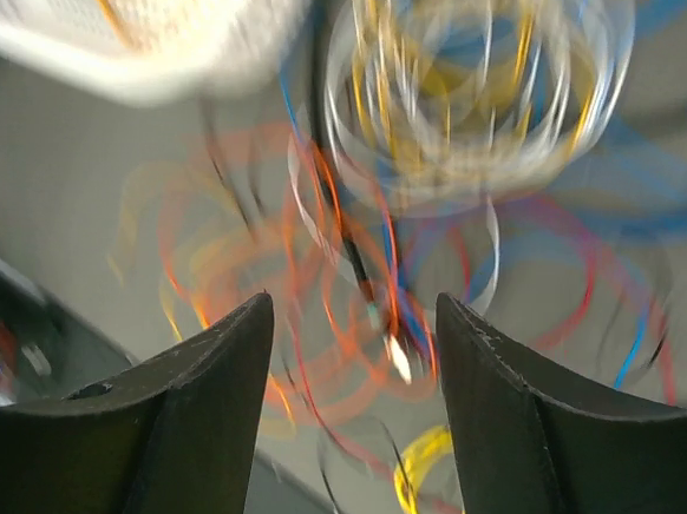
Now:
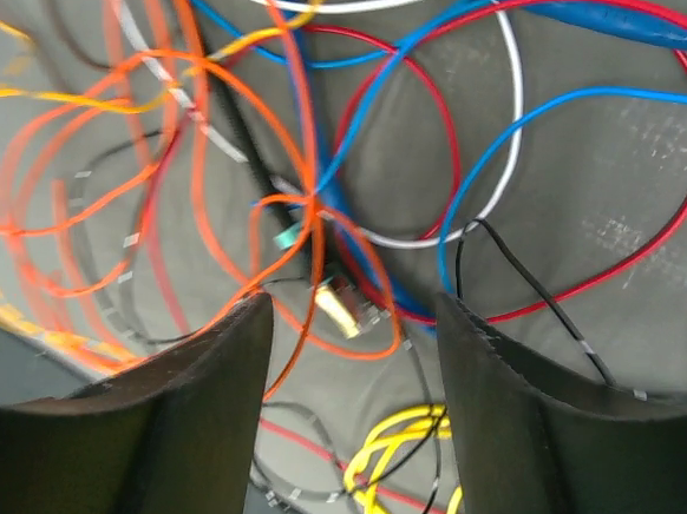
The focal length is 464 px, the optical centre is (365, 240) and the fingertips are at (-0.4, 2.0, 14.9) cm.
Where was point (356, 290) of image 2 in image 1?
[412, 347]
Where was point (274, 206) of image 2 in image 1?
[365, 287]
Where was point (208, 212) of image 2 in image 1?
[327, 298]
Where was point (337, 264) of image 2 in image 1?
[402, 330]
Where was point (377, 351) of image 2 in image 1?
[422, 393]
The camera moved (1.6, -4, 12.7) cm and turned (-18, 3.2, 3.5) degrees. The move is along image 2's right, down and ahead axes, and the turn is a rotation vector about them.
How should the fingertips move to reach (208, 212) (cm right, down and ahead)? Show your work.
In image 1: (327, 298)
Lens distortion: small
Without the rotation = (327, 298) rotated by (18, -3.2, -3.5) degrees = (299, 154)
Parallax in x = 299 - 208 = 91 px
Pixels from centre = 299 - 365 = -66 px
Depth = (focal length · move right - pixels from centre · move ahead) / parallax = (464 · 1.6 - (-66) · 12.7) / 91 = (742.4 - (-838.2)) / 91 = 1580.6 / 91 = 17.4 cm
Right of the camera = (x - centre x) · depth / focal length = (208 - 365) · 17.4 / 464 = -5.9 cm
Down from the camera = (y - centre y) · depth / focal length = (212 - 240) · 17.4 / 464 = -1.0 cm
From the fingertips = (right, down, depth) - fingertips = (-5.9, -1.0, 17.4) - (-0.4, 2.0, 14.9) = (-5.5, -3.0, 2.5) cm
Between the fingers? no
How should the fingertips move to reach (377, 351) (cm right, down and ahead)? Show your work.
In image 1: (422, 393)
Lens distortion: small
Without the rotation = (422, 393) rotated by (18, -3.2, -3.5) degrees = (398, 239)
Parallax in y = 239 - 351 = -112 px
Pixels from centre = 239 - 240 = -1 px
Depth = (focal length · move down - pixels from centre · move ahead) / parallax = (464 · (-4) - (-1) · 12.7) / (-112) = (-1856 - (-12.7)) / (-112) = -1843.3 / (-112) = 16.5 cm
Right of the camera = (x - centre x) · depth / focal length = (377 - 365) · 16.5 / 464 = 0.4 cm
Down from the camera = (y - centre y) · depth / focal length = (351 - 240) · 16.5 / 464 = 3.9 cm
From the fingertips = (right, down, depth) - fingertips = (0.4, 3.9, 16.5) - (-0.4, 2.0, 14.9) = (0.8, 1.9, 1.6) cm
Between the fingers? no
